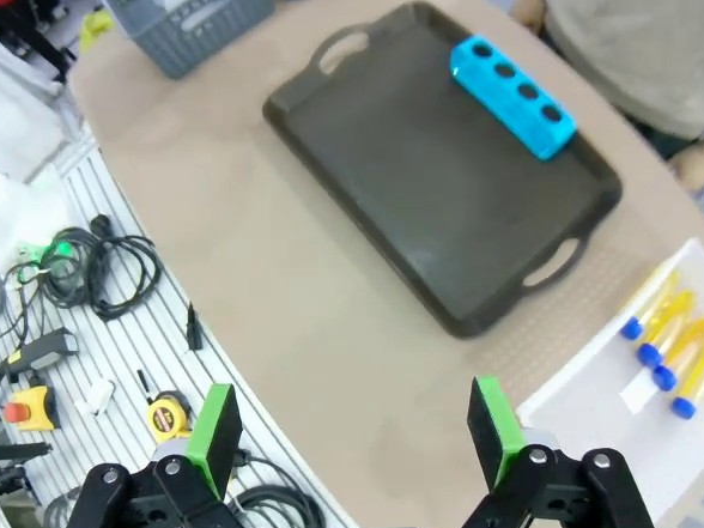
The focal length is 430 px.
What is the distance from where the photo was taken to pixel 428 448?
444 millimetres

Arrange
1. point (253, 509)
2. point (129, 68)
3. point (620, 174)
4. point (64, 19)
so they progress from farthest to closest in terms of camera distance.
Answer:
point (64, 19), point (129, 68), point (253, 509), point (620, 174)

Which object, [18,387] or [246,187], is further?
[18,387]

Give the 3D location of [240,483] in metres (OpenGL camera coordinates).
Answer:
(-0.169, -0.332, -0.587)

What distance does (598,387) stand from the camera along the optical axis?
43.1 cm

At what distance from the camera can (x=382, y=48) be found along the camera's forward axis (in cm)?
55.3

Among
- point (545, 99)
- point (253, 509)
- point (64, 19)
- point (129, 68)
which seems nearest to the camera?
point (545, 99)

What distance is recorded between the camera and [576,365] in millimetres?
392

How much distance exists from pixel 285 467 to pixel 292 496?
4.5 centimetres

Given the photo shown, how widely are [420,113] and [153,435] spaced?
0.629 meters

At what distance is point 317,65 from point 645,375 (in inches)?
22.45

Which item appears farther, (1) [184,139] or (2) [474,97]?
(1) [184,139]

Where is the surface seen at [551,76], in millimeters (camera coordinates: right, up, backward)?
(275, 259, -518)

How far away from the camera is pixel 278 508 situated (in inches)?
22.17

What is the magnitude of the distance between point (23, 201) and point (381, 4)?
0.694 meters

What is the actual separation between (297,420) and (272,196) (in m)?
0.270

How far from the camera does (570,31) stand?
0.541 metres

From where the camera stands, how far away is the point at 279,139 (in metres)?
0.546

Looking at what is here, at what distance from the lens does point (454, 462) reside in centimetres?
43.7

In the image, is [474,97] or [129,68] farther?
[129,68]

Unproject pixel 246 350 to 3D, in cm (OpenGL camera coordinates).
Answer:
(-12.4, -10.1, -49.3)

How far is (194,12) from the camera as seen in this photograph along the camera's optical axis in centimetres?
49.8

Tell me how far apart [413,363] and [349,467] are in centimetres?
13.9
